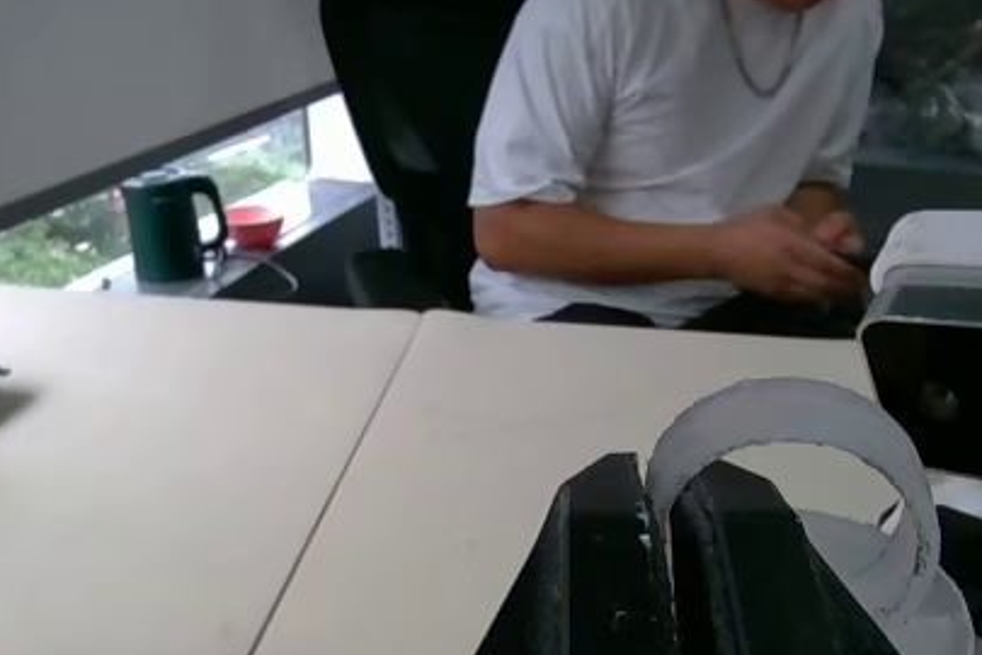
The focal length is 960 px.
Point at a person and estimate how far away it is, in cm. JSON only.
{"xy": [677, 93], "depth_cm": 97.1}
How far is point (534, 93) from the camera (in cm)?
95.8
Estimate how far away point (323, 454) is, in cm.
52.6
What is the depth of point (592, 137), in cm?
97.8
